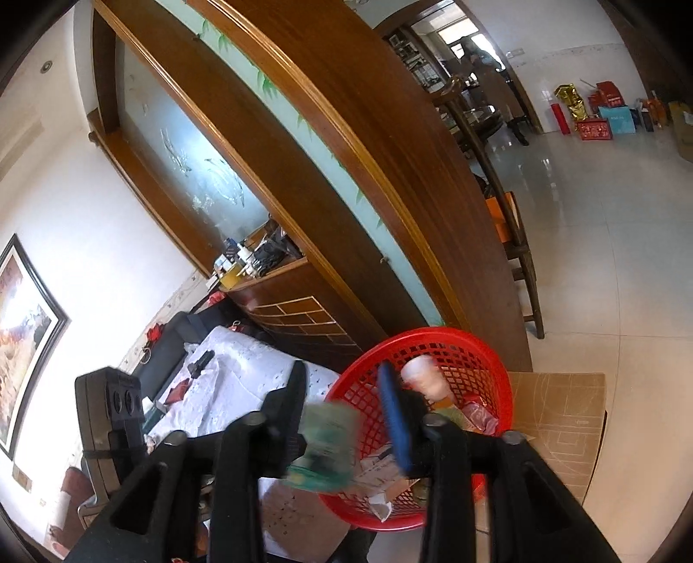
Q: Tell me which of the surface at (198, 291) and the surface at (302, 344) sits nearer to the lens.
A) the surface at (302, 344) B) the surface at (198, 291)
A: A)
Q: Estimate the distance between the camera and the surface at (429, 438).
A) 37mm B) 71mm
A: B)
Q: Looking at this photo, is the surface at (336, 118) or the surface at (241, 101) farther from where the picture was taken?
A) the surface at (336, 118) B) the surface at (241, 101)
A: B)
